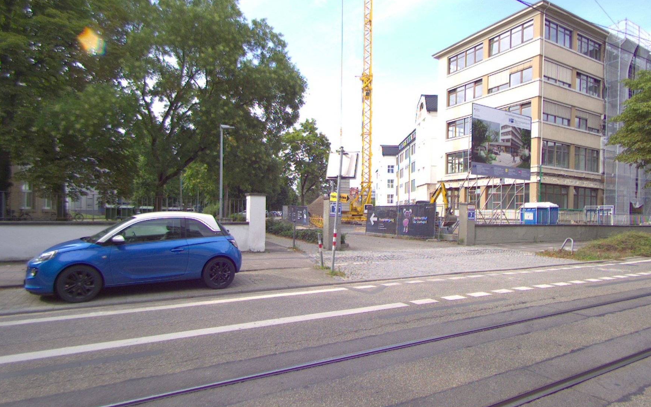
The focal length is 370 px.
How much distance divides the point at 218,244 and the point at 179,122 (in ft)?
40.7

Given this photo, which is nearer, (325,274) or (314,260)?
(325,274)

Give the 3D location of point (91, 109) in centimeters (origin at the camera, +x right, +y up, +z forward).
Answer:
(-933, 360, 1494)

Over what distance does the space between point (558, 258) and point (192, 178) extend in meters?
32.9

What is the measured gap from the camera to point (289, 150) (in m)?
45.0

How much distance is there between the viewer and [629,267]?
10642mm

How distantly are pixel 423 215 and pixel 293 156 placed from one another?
1037 inches

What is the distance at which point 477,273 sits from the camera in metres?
9.41

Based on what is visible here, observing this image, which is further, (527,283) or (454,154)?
(454,154)

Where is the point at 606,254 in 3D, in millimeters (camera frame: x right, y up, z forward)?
(11658, -2019, 14893)

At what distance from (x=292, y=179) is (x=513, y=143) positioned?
98.3ft

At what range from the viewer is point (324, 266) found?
9502 mm

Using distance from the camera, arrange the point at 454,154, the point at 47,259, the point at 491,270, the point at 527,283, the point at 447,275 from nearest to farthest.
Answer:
the point at 47,259 < the point at 527,283 < the point at 447,275 < the point at 491,270 < the point at 454,154

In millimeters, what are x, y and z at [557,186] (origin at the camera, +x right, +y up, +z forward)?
(24065, 1695, 37510)

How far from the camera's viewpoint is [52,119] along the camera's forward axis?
14926 millimetres

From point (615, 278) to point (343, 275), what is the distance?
6562 millimetres

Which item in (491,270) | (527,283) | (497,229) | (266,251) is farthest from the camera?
(497,229)

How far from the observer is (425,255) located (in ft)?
42.9

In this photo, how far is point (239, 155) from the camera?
17.6 meters

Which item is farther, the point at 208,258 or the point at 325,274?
the point at 325,274

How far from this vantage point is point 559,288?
7.31 metres

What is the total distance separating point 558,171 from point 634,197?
12957 millimetres

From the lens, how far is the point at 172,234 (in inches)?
271
